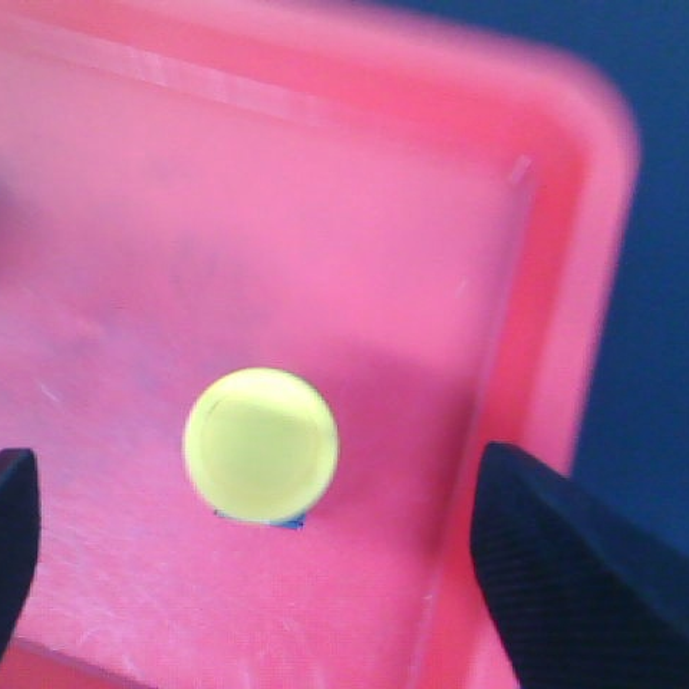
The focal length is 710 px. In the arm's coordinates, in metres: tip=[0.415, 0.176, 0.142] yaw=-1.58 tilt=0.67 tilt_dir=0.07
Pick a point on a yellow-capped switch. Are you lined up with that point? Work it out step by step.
Yellow-capped switch: at (260, 444)
Where the gripper would land if it went straight down: (269, 512)
Gap right in the picture ≈ -0.003 m
Gap up in the picture ≈ 0.017 m
Picture right, in the arm's axes = (cos(yaw), sin(yaw)) = (cos(-1.58), sin(-1.58)) = (-0.009, -1.000)
Picture up, in the arm's axes = (-sin(yaw), cos(yaw)) = (1.000, -0.009)
Move = gap right * picture right + gap up * picture up = -0.003 * (-0.009, -1.000) + 0.017 * (1.000, -0.009) = (0.017, 0.003) m
Goal = tip + move = (0.415, 0.176) + (0.017, 0.003) = (0.432, 0.179) m
Length of the move = sqrt(0.017^2 + 0.003^2) = 0.017 m
Lined up (within 0.02 m)? 0.017 < 0.02, so yes
